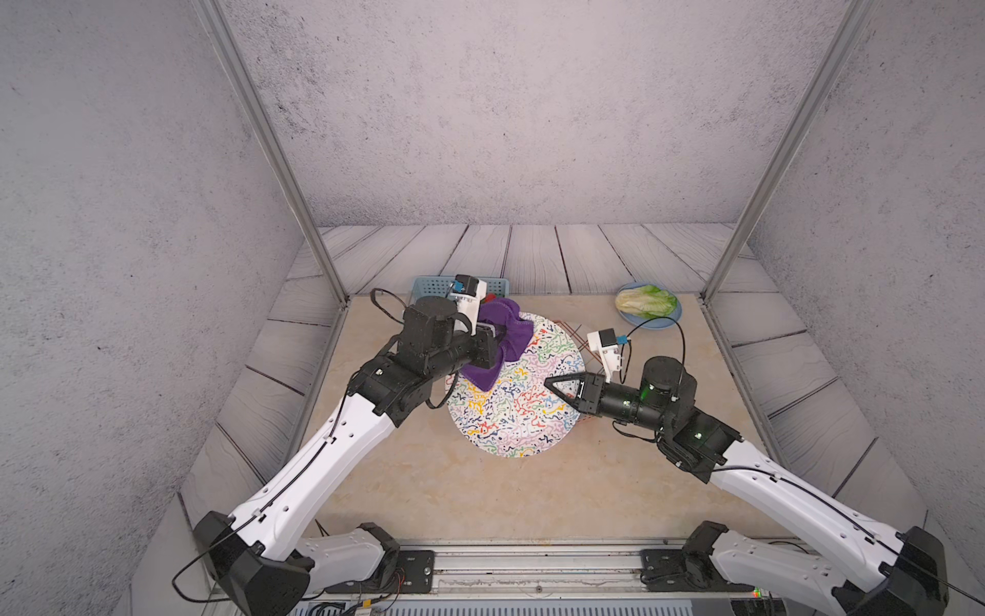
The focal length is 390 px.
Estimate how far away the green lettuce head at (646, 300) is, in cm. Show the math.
Physical size ≈ 17.6 cm
Edge pixels: (616, 293), (675, 308)
Size in the image = √((675 − 616)² + (308 − 293)²) = 61 px
Distance = focal length × physical size / size in the image = 390 × 17.6 / 61 = 112.5 cm
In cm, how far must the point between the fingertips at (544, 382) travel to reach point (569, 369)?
4.8
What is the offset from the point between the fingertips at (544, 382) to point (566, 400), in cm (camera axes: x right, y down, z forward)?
3.2, 2.4, -3.5
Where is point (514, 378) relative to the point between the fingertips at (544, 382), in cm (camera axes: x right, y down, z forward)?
-5.1, -0.5, 1.9
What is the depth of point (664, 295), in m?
1.161
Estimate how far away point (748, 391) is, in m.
1.059
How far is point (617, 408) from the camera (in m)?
0.602
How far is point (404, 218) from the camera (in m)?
1.068
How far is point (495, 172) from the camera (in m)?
0.972
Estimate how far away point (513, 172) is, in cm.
96.8
